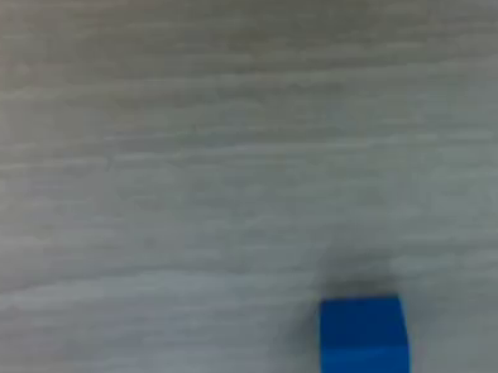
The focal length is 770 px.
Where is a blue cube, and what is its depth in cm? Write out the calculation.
Pixel: (364, 334)
Edges: (322, 362), (409, 357)
Span in pixels = √((409 − 322)² + (362 − 357)²) = 87 px
True span ≈ 2.4 cm
Depth = focal length × true span ÷ span in pixels = 770 × 2.4 ÷ 87 = 21.2 cm
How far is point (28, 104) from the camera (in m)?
0.213
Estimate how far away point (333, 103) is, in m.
0.215
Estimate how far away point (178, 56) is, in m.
0.209
